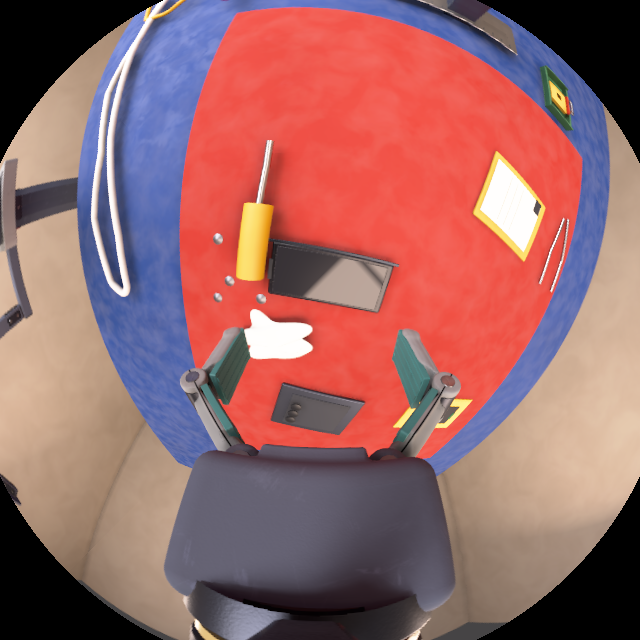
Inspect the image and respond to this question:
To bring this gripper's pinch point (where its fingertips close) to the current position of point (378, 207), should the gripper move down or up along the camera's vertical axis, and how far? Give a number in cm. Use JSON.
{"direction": "up", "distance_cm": 15.4}

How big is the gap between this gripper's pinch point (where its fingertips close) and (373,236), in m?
0.181

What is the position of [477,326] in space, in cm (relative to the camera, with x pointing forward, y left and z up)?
(31.3, -28.2, -1.2)

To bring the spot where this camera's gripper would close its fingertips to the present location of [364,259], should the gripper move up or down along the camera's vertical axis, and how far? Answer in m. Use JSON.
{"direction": "up", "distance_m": 0.092}

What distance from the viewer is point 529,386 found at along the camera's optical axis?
44.9cm

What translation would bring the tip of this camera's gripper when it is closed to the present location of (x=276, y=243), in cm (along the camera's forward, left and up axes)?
(11.8, 5.5, 11.1)

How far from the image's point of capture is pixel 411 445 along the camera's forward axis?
6.7 cm

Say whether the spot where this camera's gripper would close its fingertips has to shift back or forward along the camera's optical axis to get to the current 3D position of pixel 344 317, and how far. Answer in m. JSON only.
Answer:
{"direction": "forward", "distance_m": 0.177}

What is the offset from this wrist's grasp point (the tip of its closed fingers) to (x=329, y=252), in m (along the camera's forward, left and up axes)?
(0.122, -0.011, 0.099)

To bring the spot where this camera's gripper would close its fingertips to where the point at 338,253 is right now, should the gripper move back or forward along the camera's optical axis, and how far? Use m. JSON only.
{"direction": "forward", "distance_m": 0.123}

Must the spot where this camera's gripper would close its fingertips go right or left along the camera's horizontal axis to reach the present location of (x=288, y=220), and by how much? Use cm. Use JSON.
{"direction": "left", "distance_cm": 4.0}

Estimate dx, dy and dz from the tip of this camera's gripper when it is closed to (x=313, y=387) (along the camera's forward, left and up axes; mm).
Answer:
(253, 13, -111)

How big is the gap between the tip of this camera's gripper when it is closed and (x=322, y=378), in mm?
256

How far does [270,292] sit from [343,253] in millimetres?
111

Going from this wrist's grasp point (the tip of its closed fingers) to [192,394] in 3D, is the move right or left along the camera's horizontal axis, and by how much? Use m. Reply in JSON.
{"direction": "left", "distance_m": 0.061}

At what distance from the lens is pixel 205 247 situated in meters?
0.262

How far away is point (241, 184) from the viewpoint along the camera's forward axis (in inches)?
8.68

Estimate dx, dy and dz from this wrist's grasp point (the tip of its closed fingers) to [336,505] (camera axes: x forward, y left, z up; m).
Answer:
(-0.099, -0.003, -0.028)

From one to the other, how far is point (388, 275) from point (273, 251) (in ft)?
0.499
